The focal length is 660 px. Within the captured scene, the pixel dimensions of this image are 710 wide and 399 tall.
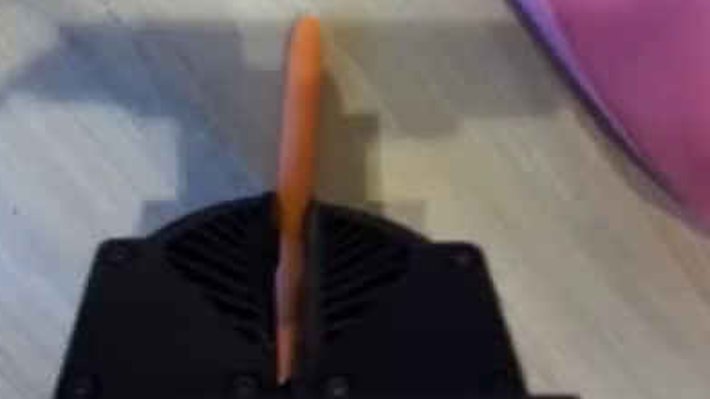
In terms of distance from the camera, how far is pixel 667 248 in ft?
0.779

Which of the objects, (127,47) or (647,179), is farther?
(647,179)

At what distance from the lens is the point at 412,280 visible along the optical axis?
0.156 metres

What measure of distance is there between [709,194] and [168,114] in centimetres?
14.9

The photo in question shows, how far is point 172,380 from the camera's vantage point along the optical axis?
0.125 m

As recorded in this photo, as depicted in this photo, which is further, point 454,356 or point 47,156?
point 47,156

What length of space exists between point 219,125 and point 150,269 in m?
0.062

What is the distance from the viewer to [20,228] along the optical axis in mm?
195

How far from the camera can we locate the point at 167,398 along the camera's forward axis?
11.8cm

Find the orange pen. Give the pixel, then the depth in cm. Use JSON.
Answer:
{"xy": [298, 183], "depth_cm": 19.0}

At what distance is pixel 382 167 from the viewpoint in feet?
0.695

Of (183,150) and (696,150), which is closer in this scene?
(696,150)

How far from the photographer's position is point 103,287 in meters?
0.144

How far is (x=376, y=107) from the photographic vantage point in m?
0.207

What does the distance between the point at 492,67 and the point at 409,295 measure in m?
0.092

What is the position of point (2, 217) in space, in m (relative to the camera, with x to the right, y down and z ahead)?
(-0.108, 0.006, 0.193)

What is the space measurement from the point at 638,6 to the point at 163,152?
134 mm

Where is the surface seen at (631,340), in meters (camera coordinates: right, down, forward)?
(0.094, 0.048, 0.244)
